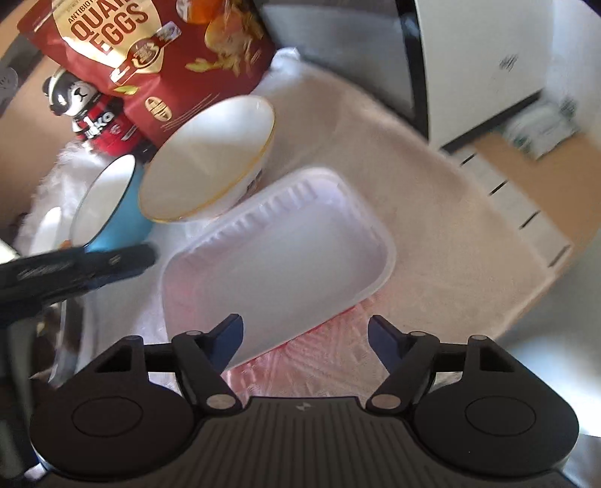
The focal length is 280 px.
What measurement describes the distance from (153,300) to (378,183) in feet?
0.836

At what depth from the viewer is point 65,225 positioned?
0.391 meters

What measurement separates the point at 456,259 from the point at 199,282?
0.695 ft

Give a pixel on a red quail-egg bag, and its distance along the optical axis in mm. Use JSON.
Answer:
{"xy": [150, 56], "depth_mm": 249}

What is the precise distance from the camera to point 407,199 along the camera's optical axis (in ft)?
0.680

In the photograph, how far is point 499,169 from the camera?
197mm

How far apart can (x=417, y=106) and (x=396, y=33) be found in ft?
0.197

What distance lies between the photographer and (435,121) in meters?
0.177

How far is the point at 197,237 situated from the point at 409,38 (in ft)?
0.730

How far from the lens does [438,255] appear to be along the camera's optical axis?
7.21 inches

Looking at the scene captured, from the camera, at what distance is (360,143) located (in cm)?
24.2

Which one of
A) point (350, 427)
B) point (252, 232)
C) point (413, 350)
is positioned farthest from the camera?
point (252, 232)

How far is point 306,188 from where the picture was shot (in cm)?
22.6

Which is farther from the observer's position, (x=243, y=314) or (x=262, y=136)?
(x=262, y=136)

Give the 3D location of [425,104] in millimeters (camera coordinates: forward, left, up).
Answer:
(166, -86, 106)

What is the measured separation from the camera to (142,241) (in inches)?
11.86

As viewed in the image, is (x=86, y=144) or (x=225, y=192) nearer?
(x=225, y=192)

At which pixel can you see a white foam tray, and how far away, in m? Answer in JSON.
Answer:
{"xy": [278, 255], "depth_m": 0.227}

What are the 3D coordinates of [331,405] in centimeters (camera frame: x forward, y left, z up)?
(5.5, -0.6, -3.4)
